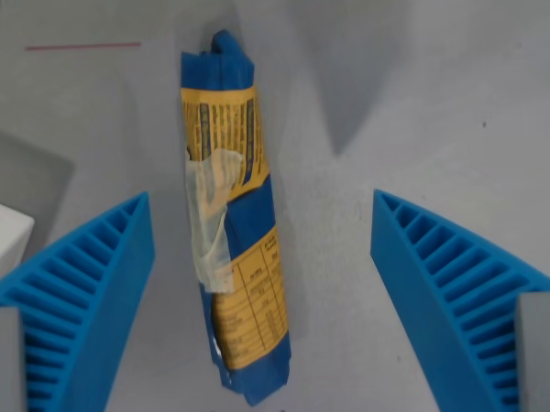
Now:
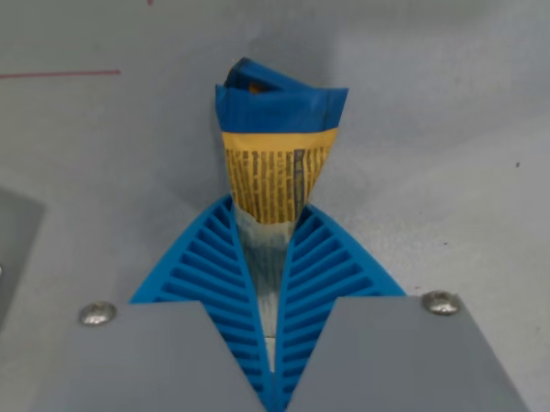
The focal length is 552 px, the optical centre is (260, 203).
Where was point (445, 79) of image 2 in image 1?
[421, 52]
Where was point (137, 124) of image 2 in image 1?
[155, 91]
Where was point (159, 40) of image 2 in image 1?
[174, 18]
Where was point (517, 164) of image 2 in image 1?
[484, 127]
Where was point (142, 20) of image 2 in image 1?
[160, 0]
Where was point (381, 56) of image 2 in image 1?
[366, 32]
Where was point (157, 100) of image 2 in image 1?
[172, 70]
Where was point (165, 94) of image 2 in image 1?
[179, 65]
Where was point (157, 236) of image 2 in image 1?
[171, 192]
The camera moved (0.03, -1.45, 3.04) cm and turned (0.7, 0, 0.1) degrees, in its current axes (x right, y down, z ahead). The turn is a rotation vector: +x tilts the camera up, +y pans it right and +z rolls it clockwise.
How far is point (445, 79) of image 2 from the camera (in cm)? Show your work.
Match in image 1: (421, 52)
Lens distortion: small
With the camera's turn undone = (421, 52) rotated by (-0.7, 0, -0.1) degrees = (420, 59)
Disparity in x = 420 − 445 = -25 px
Pixels from centre = 420 − 260 = 160 px
Depth = (focal length × move right − pixels from centre × move ahead) / disparity = (552 × 0.03 − 160 × 3.04) / (-25) = (16.56 − 486.4) / (-25) = -469.84 / (-25) = 18.8 cm
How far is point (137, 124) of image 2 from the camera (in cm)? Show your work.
Match in image 1: (155, 91)
Lens distortion: small
With the camera's turn undone = (155, 91) rotated by (-0.7, 0, -0.1) degrees = (155, 98)
Disparity in y = 98 − 124 = -26 px
Pixels from centre = 98 − 203 = -105 px
Depth = (focal length × move down − pixels from centre × move ahead) / disparity = (552 × (-1.45) − (-105) × 3.04) / (-26) = (-800.4 − (-319.2)) / (-26) = -481.2 / (-26) = 18.5 cm
